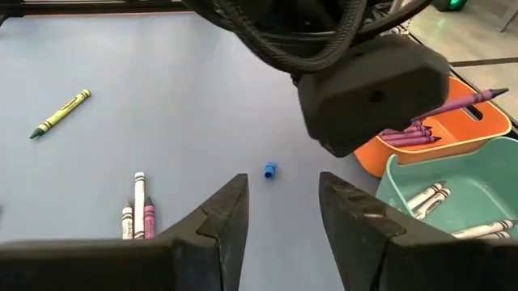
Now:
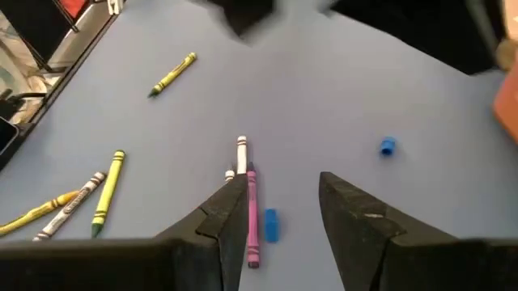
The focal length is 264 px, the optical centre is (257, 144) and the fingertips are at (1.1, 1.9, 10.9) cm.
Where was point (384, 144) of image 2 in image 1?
[266, 168]
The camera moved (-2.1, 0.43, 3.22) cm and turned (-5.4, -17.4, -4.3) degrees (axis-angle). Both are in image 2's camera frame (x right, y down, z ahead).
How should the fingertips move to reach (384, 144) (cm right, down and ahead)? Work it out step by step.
In image 1: (266, 168)
Lens distortion: small
Corrected for the turn = (266, 168) rotated by (5.4, 17.4, 4.3) degrees = (348, 147)
Parallax in x = 348 - 384 = -36 px
Pixels from centre = 348 - 257 = 91 px
Depth = (focal length * move right - pixels from centre * move ahead) / parallax = (264 * (-2.1) - 91 * 3.22) / (-36) = (-554.4 - 293.02) / (-36) = -847.42 / (-36) = 23.5 cm
Right of the camera = (x - centre x) * depth / focal length = (384 - 257) * 23.5 / 264 = 11.3 cm
Down from the camera = (y - centre y) * depth / focal length = (144 - 144) * 23.5 / 264 = 0.0 cm
Offset = (right, down, depth) - fingertips = (11.3, 0.0, 23.5) - (1.1, 1.9, 10.9) = (10.2, -1.9, 12.6) cm
Is that point where the fingertips would close? no
